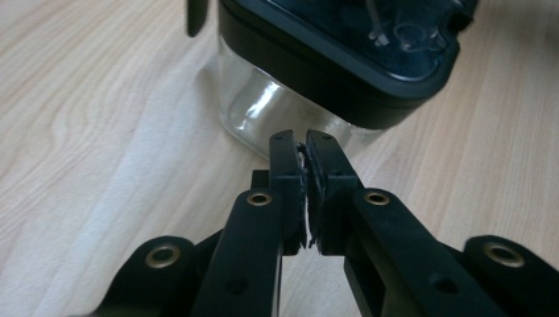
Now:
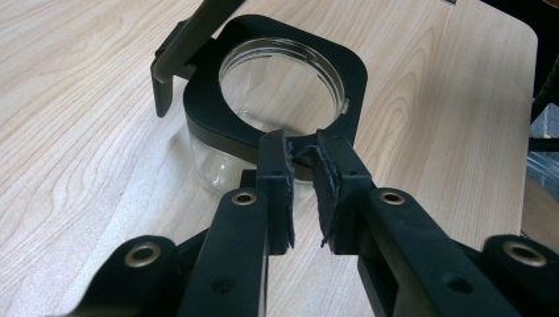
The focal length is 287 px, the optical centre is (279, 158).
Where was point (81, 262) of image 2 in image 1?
[90, 205]
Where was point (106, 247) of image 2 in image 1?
[118, 190]
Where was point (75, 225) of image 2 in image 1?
[81, 164]
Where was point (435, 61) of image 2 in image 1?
out of view
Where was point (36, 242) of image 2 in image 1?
[35, 182]
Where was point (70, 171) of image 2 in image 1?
[71, 103]
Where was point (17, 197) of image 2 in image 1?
[9, 131]
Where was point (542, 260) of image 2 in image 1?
on the gripper
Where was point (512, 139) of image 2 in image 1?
out of view
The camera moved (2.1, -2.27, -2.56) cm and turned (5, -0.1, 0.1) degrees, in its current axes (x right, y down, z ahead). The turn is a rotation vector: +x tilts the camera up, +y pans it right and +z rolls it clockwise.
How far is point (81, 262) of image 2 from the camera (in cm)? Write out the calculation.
In image 1: (90, 205)
Lens distortion: small
Corrected for the turn = (90, 205) rotated by (-5, 0.1, -0.1) degrees = (87, 231)
Shift in y = 231 − 262 = -31 px
Pixels from centre = 231 − 158 = 73 px
Depth = (focal length × move down − pixels from centre × move ahead) ÷ shift = (287 × (-2.27) − 73 × (-2.56)) ÷ (-31) = (-651.49 − (-186.88)) ÷ (-31) = -464.61 ÷ (-31) = 15.0 cm
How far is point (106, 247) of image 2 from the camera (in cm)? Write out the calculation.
In image 1: (118, 190)
Lens distortion: small
Corrected for the turn = (118, 190) rotated by (-5, 0.1, -0.1) degrees = (117, 216)
Shift in y = 216 − 247 = -31 px
Pixels from centre = 216 − 158 = 58 px
Depth = (focal length × move down − pixels from centre × move ahead) ÷ shift = (287 × (-2.27) − 58 × (-2.56)) ÷ (-31) = (-651.49 − (-148.48)) ÷ (-31) = -503.01 ÷ (-31) = 16.2 cm
